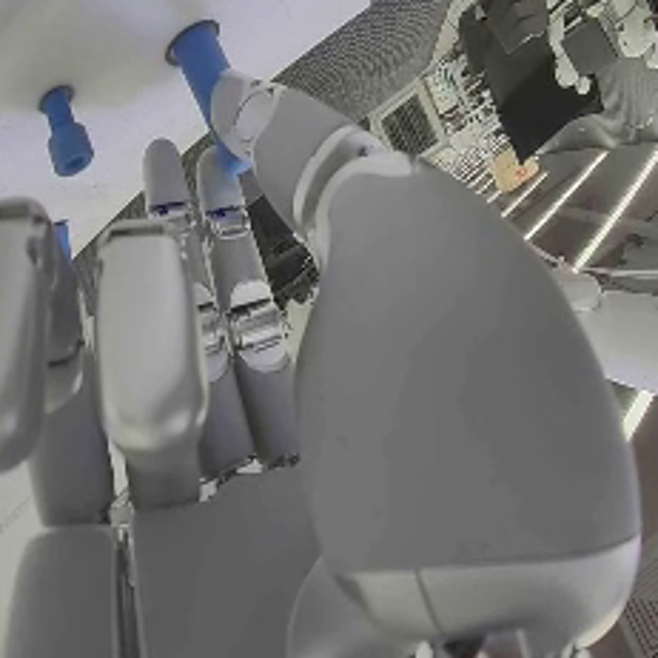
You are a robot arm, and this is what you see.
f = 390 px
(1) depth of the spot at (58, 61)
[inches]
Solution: 3.2 inches
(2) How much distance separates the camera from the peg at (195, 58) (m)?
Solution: 0.109 meters
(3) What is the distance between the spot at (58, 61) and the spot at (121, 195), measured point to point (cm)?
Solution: 13.6 centimeters
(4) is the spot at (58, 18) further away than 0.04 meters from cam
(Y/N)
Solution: Y
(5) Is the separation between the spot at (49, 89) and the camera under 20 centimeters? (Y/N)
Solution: Y
